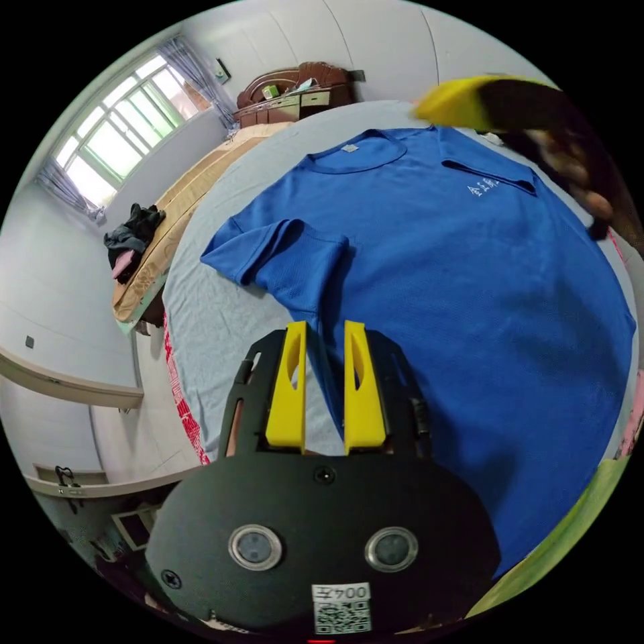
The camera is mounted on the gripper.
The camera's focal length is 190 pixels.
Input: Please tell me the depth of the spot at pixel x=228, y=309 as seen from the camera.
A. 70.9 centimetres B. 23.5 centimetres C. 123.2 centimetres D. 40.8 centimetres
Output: B.
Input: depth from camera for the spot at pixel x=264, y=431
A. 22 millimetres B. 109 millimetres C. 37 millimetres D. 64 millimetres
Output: D.
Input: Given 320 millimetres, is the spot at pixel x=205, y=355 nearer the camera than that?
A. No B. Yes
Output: B.
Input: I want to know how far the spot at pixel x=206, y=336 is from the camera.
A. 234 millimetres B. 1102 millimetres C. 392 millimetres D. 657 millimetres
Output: A.
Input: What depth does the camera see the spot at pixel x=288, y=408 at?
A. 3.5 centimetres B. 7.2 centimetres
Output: B.
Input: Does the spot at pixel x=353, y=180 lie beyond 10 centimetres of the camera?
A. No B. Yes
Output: B.
